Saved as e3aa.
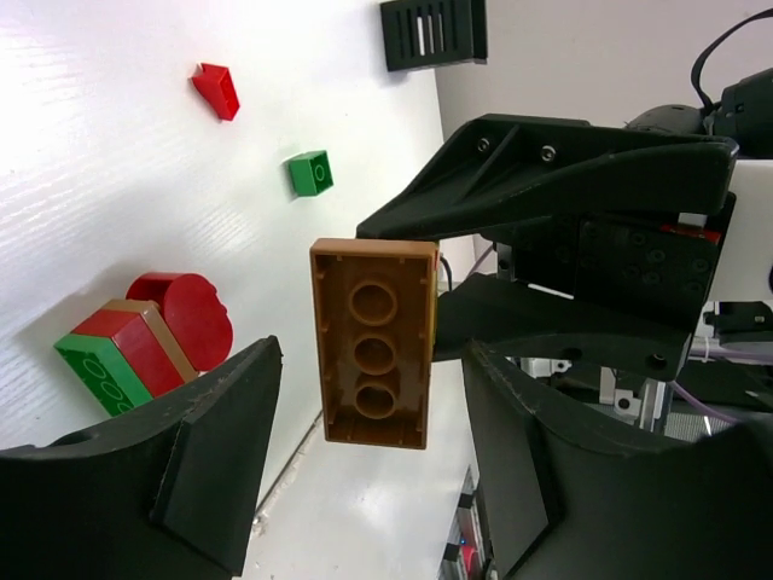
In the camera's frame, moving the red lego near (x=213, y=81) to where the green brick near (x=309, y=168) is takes 4.6 centimetres right, 3.3 centimetres down and 9.1 centimetres forward.
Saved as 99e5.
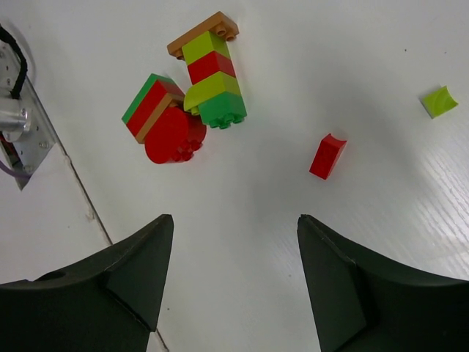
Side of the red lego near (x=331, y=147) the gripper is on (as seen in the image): left
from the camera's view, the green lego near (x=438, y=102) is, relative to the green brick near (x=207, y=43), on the right.
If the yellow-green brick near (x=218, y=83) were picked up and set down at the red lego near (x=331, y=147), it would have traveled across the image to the right.
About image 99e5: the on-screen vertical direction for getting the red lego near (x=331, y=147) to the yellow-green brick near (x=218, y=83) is up
